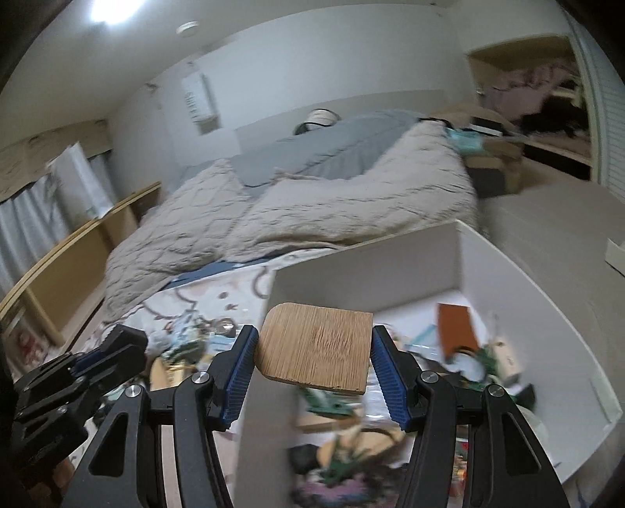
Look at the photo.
**Question:** In the actual world, the spot at (420, 160) is how far from the spot at (338, 433)?
**Answer:** 20.8 inches

**Question:** How far apart are the spot at (463, 202) and the spot at (219, 120) in real space, point to point?
**Answer:** 47.1 inches

**Question:** Please give distance of the spot at (361, 460) from the spot at (335, 104).
**Answer:** 50.6 inches

**Question:** The spot at (420, 160) vs the spot at (335, 104), which is nearer the lens?
**Answer:** The spot at (420, 160)

**Question:** Assess if the spot at (361, 460) is at a larger distance from the camera than the spot at (338, 433).
**Answer:** No

